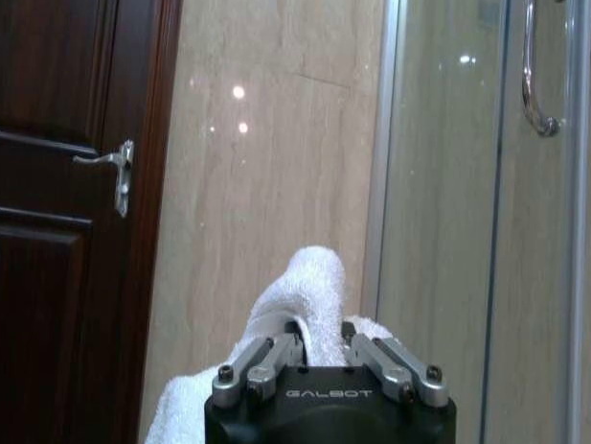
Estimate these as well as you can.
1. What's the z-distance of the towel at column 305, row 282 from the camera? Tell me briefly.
Estimated at 8.3 inches.
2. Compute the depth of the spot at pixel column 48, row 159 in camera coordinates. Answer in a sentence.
It's about 31.9 inches away.
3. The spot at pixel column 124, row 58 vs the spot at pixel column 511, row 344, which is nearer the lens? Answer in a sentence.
Pretty sure it's the spot at pixel column 511, row 344.
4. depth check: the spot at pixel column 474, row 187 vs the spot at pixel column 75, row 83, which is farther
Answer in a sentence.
It's the spot at pixel column 75, row 83.
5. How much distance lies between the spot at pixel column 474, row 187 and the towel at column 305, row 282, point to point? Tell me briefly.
Roughly 15.8 inches.
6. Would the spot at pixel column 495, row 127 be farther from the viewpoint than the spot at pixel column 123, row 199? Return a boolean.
false
